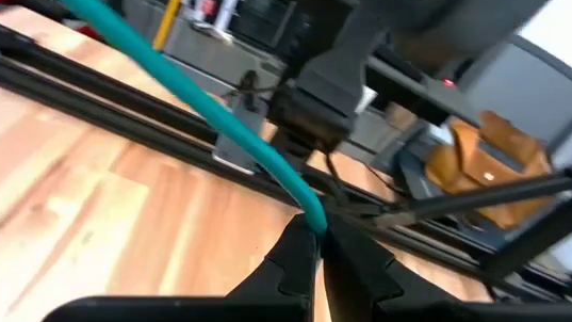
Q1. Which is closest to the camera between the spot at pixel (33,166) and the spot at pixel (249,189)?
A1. spot at pixel (33,166)

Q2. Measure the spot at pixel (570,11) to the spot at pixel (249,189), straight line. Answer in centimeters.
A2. 270.3

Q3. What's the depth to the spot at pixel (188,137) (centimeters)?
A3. 43.4

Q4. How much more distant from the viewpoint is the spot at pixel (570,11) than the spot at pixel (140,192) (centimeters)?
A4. 185.0

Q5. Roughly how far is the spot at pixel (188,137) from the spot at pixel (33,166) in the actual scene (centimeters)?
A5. 17.1

